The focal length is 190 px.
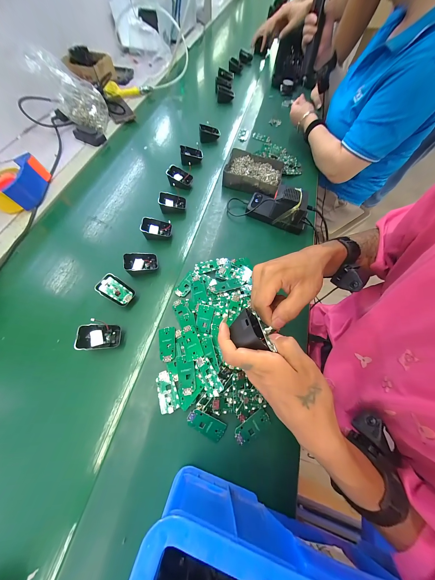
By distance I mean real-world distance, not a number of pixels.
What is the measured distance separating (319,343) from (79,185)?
0.814 metres

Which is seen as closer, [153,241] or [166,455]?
[166,455]

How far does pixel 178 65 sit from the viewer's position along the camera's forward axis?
92.3 cm

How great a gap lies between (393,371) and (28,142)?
1.151 meters

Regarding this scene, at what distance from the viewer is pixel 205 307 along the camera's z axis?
36.4 cm

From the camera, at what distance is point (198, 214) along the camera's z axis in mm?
526

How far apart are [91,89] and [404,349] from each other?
1.079 meters

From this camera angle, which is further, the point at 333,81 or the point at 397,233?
the point at 333,81

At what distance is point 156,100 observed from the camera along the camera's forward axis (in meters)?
0.839

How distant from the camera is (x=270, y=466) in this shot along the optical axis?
303mm

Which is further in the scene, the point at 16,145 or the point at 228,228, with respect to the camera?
the point at 16,145

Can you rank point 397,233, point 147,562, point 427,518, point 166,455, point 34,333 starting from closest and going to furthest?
point 147,562
point 427,518
point 397,233
point 166,455
point 34,333

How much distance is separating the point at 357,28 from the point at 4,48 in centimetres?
106.7

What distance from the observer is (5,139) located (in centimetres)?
64.0

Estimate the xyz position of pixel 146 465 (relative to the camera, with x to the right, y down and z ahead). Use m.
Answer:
(-0.108, 0.270, 0.293)

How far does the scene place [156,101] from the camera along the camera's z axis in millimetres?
847

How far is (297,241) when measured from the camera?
20.10 inches

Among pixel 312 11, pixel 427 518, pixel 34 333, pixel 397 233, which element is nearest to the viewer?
pixel 427 518

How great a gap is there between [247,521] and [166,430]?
150 millimetres

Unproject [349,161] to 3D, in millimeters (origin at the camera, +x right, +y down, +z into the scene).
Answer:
(386, -378, 561)

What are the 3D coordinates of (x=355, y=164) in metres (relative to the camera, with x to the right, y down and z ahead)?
(0.404, -0.370, 0.562)

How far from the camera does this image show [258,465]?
0.998 ft

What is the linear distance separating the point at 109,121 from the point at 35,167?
34.7 centimetres
